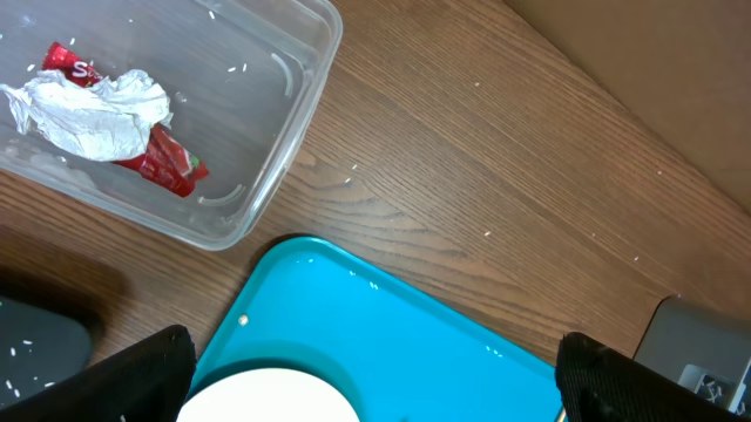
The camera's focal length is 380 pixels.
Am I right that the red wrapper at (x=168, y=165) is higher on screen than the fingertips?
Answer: Yep
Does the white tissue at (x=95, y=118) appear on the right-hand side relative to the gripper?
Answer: Nope
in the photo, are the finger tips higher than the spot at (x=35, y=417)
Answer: Yep
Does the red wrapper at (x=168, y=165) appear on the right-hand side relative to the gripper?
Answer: Nope
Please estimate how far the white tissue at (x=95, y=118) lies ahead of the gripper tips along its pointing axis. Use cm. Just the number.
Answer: 19.5
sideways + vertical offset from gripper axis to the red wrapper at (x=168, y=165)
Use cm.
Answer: left 16.4 / down 2.6
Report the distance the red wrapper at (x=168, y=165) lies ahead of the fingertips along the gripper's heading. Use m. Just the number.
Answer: 0.212
